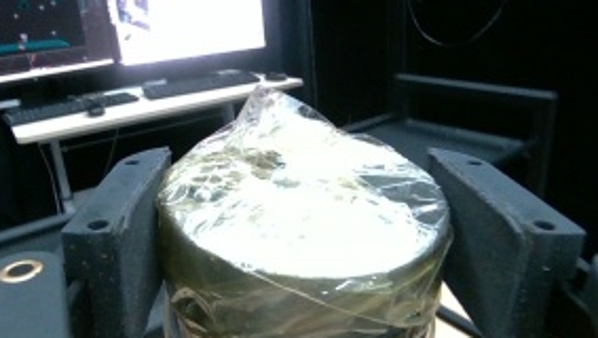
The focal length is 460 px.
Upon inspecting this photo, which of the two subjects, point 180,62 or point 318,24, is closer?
point 318,24

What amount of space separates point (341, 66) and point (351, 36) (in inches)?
3.89

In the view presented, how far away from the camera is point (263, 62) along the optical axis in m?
2.461

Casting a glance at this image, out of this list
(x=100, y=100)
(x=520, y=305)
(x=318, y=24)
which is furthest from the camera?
(x=100, y=100)

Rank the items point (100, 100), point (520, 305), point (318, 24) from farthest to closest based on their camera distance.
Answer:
point (100, 100) > point (318, 24) > point (520, 305)

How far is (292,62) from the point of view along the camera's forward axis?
8.470ft

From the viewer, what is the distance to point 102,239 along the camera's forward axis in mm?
67

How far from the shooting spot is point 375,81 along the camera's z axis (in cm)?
152.0

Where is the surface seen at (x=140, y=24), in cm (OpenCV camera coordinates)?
(-71.0, -64.8, 197.6)

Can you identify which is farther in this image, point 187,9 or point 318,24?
point 187,9

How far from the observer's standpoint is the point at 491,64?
4.568 ft

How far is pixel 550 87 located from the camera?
1.284m

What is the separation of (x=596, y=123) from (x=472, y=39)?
405 millimetres

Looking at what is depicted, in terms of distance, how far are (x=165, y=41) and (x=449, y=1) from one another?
1218 mm

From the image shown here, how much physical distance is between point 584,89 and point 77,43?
180.9 centimetres

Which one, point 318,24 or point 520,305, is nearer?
point 520,305

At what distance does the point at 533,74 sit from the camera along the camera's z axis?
1310 millimetres

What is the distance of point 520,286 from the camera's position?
7.4cm

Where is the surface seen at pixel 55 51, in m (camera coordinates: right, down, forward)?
(-1.012, -0.489, 1.802)

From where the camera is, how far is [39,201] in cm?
188.9

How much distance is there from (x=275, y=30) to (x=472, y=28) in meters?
1.283

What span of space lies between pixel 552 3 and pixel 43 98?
1888mm

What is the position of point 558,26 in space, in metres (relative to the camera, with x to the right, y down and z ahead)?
(0.660, -0.366, 1.232)
